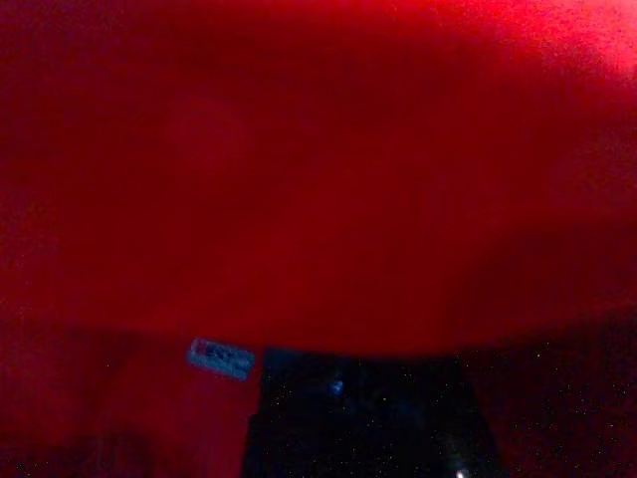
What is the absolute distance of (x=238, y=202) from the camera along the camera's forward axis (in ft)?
0.193

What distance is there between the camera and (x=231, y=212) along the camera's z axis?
60mm

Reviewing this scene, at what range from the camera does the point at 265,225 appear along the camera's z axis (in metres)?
0.060

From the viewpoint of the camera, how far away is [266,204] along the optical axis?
0.193ft

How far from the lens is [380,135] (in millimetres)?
73
